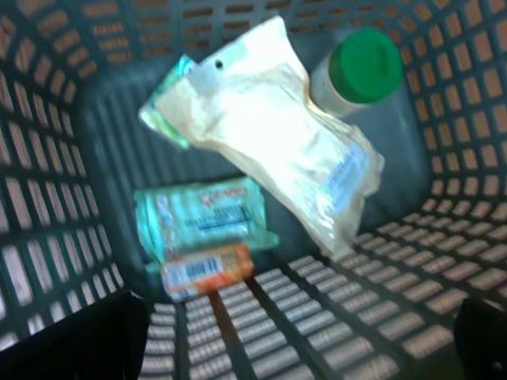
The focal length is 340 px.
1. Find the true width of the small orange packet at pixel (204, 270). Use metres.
0.037 m
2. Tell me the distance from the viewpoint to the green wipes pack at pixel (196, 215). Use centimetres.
32.3 cm
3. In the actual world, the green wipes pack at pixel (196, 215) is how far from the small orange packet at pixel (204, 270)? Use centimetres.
5.7 cm
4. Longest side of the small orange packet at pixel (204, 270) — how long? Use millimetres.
74 mm
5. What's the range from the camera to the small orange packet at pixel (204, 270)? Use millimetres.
291 mm
